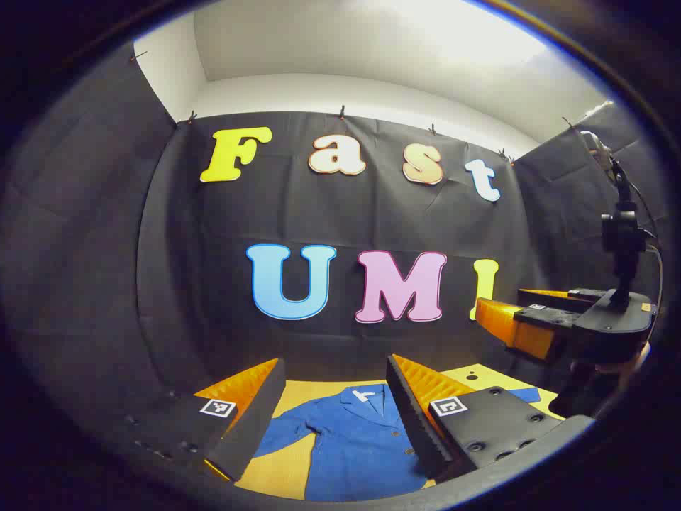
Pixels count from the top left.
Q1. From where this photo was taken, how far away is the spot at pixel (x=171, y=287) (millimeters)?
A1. 705 mm.

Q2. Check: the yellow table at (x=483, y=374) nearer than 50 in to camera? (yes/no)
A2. Yes.

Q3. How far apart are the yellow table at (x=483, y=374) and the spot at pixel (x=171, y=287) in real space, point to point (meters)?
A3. 1.344 m.

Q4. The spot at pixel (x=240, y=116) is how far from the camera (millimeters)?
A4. 833 mm.

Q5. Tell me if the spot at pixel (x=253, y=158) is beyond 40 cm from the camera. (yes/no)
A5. Yes.

